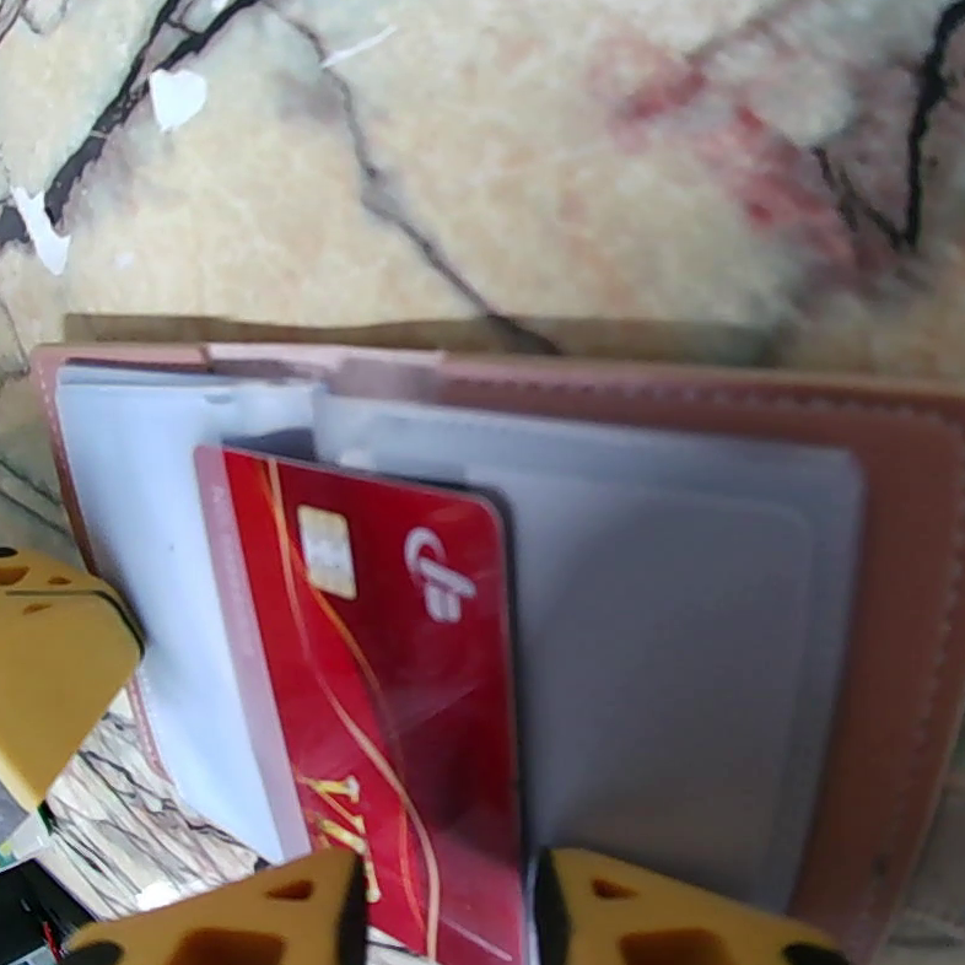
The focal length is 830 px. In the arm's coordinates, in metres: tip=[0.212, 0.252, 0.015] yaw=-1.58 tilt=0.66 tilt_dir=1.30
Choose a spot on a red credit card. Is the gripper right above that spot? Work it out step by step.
Red credit card: at (389, 659)
Where the gripper would land: (506, 794)
Offset right in the picture ≈ -0.018 m
Offset up in the picture ≈ 0.014 m
Picture right, in the arm's axes = (cos(yaw), sin(yaw)) = (cos(-1.58), sin(-1.58)) = (-0.009, -1.000)
Picture up, in the arm's axes = (-sin(yaw), cos(yaw)) = (1.000, -0.009)
Move = offset right · picture right + offset up · picture up = -0.018 · (-0.009, -1.000) + 0.014 · (1.000, -0.009) = (0.014, 0.018) m
New position = tip + move = (0.212, 0.252) + (0.014, 0.018) = (0.226, 0.270) m
Length of the move = √(0.014² + 0.018²) = 0.023 m
Lined up (within 0.02 m)? 0.023 ≥ 0.02, so no
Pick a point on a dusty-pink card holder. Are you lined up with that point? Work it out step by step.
Dusty-pink card holder: at (928, 560)
Where the gripper would land: (506, 794)
Offset right in the picture ≈ 0.041 m
Offset up in the picture ≈ 0.042 m
Picture right, in the arm's axes = (cos(yaw), sin(yaw)) = (cos(-1.58), sin(-1.58)) = (-0.009, -1.000)
Picture up, in the arm's axes = (-sin(yaw), cos(yaw)) = (1.000, -0.009)
Move = offset right · picture right + offset up · picture up = 0.041 · (-0.009, -1.000) + 0.042 · (1.000, -0.009) = (0.042, -0.041) m
New position = tip + move = (0.212, 0.252) + (0.042, -0.041) = (0.254, 0.211) m
Length of the move = √(0.042² + (-0.041)²) = 0.059 m
Lined up (within 0.02 m)? 0.059 ≥ 0.02, so no
